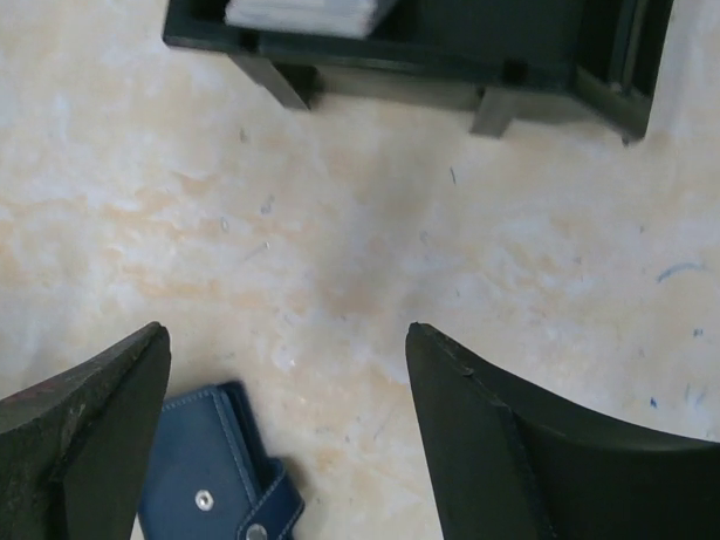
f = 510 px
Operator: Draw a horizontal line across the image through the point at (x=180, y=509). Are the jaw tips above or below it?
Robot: above
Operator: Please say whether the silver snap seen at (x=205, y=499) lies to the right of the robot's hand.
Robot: no
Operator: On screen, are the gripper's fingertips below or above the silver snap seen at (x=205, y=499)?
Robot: above
